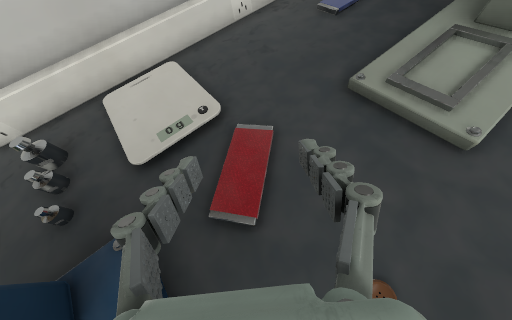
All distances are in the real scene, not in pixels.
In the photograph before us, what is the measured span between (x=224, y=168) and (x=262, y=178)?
5.6 centimetres

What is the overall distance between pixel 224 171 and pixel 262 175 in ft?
0.176

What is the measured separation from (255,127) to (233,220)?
0.142 meters

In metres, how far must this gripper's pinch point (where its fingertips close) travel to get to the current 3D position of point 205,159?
0.150

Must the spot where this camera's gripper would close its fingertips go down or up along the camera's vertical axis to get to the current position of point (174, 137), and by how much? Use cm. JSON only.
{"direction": "up", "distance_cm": 4.1}

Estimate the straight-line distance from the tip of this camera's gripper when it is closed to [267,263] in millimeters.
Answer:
122

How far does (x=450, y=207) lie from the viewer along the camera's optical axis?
20.2 cm

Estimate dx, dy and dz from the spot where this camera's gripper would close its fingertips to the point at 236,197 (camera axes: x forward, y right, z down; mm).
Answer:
(80, -18, 43)

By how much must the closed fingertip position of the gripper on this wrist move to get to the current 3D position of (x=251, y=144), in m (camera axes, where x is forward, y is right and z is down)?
(0.118, 0.000, -0.028)

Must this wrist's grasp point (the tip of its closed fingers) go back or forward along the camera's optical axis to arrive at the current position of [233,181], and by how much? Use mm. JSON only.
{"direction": "forward", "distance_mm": 92}

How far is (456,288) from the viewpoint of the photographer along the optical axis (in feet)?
0.552

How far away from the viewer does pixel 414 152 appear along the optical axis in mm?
239

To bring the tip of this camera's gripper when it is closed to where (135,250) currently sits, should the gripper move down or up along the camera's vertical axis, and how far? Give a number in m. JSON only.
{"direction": "down", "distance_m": 0.032}

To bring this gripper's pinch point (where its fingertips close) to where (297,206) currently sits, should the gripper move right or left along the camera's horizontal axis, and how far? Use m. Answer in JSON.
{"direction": "right", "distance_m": 0.058}

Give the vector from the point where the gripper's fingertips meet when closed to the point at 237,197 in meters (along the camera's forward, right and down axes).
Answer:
(0.080, -0.017, 0.043)

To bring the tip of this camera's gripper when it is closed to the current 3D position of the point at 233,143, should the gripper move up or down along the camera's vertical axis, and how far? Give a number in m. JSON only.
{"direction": "up", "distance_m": 0.030}

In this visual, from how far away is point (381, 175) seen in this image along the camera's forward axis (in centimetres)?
23.0

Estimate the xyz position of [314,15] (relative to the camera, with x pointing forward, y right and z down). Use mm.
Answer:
(450, 145, -359)

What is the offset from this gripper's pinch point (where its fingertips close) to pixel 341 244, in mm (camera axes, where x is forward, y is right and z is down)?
(-87, 36, 24)

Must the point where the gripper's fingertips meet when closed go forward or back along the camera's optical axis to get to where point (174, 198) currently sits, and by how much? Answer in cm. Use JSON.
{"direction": "back", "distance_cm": 3.1}
